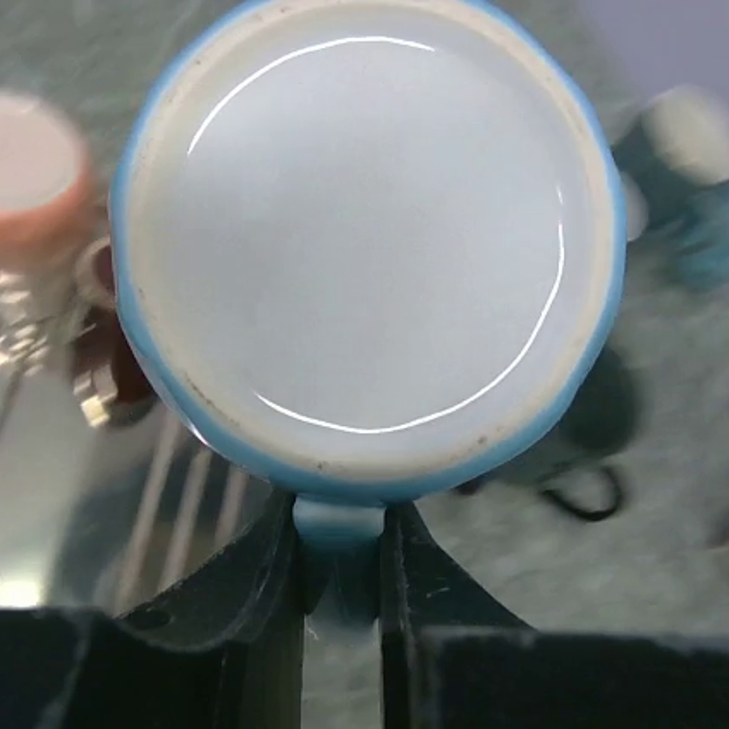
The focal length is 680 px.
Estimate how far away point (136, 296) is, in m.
0.097
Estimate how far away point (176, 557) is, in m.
0.368
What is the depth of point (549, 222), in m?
0.097
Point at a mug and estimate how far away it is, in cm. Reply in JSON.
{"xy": [367, 207], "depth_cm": 9.6}
